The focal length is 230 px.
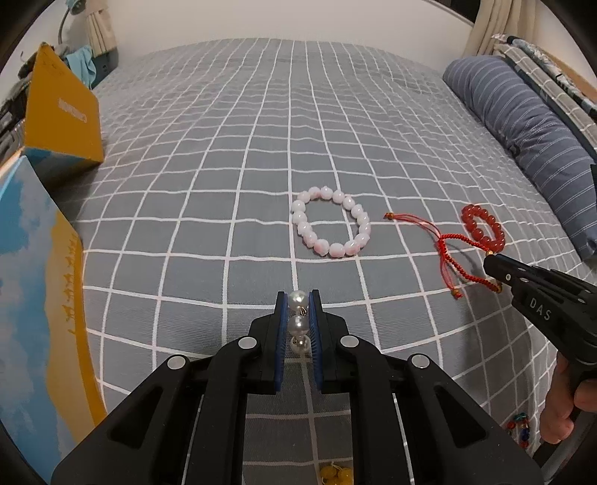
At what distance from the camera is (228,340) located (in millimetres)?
131

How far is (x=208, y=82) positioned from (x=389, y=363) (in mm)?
629

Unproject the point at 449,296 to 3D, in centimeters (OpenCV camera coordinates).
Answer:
(12.7, 4.3, 15.6)

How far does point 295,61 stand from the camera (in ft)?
1.78

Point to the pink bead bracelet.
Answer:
(331, 227)

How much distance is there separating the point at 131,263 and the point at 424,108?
680mm

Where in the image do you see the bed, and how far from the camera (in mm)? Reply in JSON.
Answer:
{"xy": [261, 130], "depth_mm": 283}

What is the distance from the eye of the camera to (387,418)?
4.1cm

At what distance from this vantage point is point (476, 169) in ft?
1.01

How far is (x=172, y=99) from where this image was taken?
1.225 feet

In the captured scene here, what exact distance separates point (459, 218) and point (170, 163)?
1.133 ft

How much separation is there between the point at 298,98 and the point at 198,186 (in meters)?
0.29

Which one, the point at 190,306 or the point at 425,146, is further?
the point at 425,146

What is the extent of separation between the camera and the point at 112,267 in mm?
145

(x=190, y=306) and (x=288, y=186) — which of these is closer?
(x=190, y=306)

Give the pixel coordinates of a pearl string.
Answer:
(298, 324)

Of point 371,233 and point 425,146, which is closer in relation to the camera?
point 371,233

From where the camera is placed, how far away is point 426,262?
17.6 cm

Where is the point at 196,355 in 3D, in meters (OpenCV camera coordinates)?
(-0.063, 0.069, 0.122)

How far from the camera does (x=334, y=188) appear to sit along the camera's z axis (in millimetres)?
222
